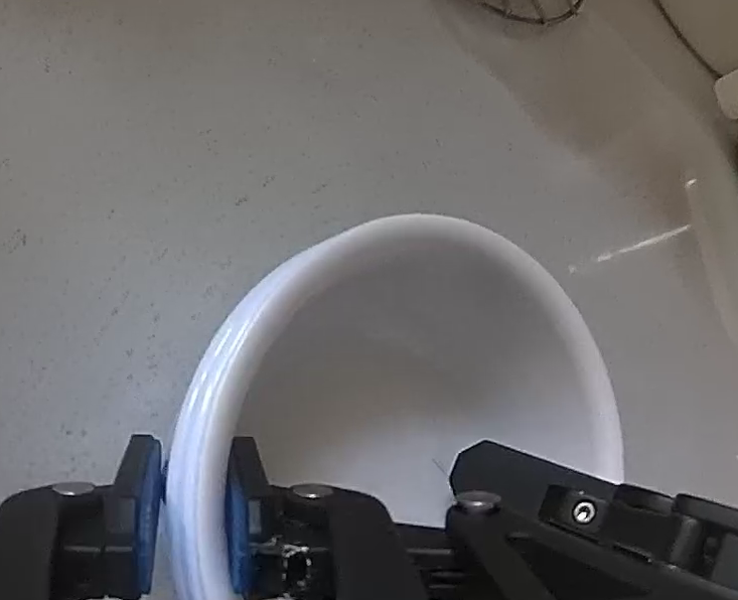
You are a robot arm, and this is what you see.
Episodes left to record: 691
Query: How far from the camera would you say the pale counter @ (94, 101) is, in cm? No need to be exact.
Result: Approximately 20 cm.
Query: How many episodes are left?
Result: 691 episodes
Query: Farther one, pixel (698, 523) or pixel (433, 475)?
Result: Pixel (433, 475) is further away.
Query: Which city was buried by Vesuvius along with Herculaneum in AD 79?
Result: Pompeii was buried by the eruption of Vesuvius in AD 79.
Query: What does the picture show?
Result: A black robotic gripper with blue pads is holding the rim of a round white container over a pale surface.
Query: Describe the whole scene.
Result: A black gripper with blue pads pinches the left rim of an empty-looking white bowl. The surface around it is pale grey with small dark specks. Part of a wire object shows at the top edge, and a light streak shines on the right.
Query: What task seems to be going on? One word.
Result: Grasping
